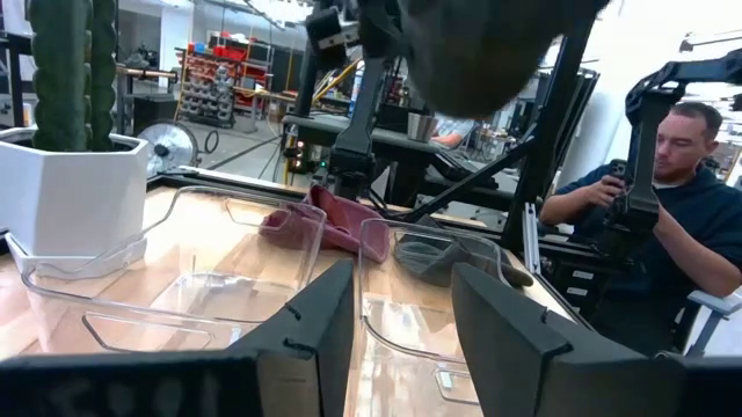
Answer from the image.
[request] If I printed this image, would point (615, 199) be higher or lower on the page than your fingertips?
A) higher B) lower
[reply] A)
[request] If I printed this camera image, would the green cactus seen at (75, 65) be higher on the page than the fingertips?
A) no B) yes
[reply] B)
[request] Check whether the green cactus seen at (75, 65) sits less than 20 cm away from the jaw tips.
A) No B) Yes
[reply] A)
